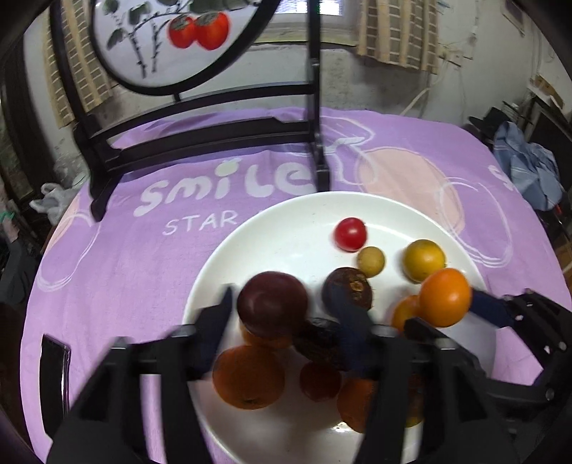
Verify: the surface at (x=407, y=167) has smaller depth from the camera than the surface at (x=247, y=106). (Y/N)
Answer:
Y
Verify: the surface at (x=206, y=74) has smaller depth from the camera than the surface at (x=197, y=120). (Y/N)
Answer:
Y
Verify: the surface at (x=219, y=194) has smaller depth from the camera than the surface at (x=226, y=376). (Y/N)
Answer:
N
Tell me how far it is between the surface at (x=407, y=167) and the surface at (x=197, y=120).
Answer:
The 3D distance between the surface at (x=407, y=167) and the surface at (x=197, y=120) comes to 37.6 cm.
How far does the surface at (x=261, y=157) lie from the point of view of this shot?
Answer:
From the viewpoint of this photo, the surface at (x=261, y=157) is 29.0 cm away.
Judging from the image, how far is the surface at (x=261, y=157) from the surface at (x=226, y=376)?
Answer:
In the real scene, the surface at (x=261, y=157) and the surface at (x=226, y=376) are separated by 26.5 cm, point to point.
